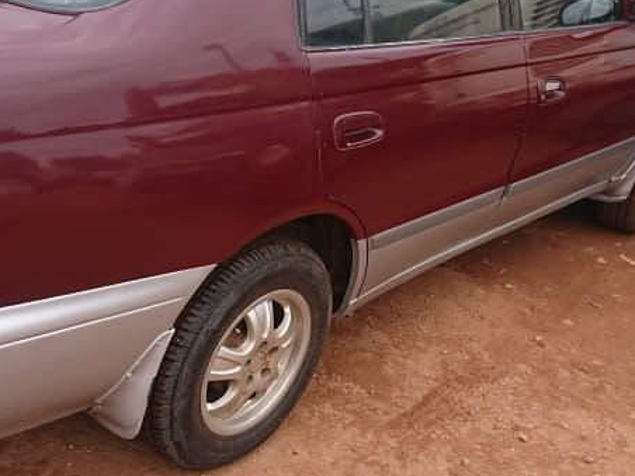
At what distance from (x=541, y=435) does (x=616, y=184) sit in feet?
5.70

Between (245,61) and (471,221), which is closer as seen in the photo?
(245,61)

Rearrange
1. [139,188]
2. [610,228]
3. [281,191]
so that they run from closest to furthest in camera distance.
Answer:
[139,188]
[281,191]
[610,228]

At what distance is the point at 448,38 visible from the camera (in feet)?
8.36

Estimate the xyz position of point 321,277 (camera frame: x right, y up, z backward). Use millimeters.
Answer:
(9, -112, -2390)

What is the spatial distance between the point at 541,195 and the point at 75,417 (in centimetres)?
199

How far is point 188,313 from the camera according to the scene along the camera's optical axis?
2033mm

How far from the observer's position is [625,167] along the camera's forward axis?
4054 millimetres

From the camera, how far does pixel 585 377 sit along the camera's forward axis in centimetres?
318

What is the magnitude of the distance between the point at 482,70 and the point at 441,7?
0.78ft

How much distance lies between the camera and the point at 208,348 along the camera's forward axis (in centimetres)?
209

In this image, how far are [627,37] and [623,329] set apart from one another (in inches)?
47.0

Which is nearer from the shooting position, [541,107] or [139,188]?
[139,188]

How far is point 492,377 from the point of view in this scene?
10.1 feet

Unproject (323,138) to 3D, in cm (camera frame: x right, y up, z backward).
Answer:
(1, 25, -211)

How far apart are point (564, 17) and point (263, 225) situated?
170 cm

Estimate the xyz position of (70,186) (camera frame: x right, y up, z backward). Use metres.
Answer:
(-0.48, 0.10, -1.59)

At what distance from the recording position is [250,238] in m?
2.04

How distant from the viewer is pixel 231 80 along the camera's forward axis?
73.4 inches

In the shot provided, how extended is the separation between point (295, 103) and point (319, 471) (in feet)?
3.68

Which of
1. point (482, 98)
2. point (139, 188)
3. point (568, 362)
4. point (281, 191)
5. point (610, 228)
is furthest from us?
point (610, 228)

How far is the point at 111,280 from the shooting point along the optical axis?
1.74 m

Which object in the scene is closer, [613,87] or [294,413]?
[294,413]
